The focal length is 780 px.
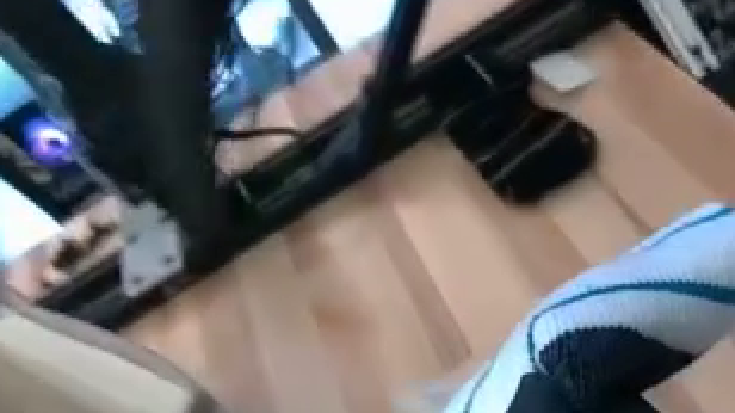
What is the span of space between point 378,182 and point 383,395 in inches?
7.73

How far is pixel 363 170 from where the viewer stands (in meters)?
0.63

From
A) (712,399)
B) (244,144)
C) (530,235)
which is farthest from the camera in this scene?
(244,144)

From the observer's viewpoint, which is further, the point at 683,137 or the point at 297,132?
the point at 297,132

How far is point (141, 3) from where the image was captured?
18.5cm

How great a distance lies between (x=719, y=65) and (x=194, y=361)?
17.12 inches

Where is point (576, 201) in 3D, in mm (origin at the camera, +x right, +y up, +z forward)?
(139, 4, 504)

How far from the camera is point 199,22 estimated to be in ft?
0.62

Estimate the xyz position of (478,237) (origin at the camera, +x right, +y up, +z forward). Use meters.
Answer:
(0.077, -0.021, 0.528)

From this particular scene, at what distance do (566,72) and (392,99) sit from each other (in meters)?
0.14

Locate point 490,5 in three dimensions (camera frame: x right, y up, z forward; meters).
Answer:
(0.107, 0.172, 0.674)

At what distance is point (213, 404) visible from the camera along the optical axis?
10.05 inches

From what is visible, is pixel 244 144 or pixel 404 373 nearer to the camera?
pixel 404 373

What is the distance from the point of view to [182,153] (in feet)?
0.61

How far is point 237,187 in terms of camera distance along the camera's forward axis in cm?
66.3

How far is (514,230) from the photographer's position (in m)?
0.52

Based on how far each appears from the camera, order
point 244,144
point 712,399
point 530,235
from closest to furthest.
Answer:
point 712,399, point 530,235, point 244,144

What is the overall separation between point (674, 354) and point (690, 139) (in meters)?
0.44

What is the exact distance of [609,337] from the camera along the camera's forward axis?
0.09 m

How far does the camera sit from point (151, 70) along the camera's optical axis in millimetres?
186

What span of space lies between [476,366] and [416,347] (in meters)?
0.05

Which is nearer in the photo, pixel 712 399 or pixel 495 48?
pixel 712 399

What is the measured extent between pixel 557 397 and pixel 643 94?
493 millimetres
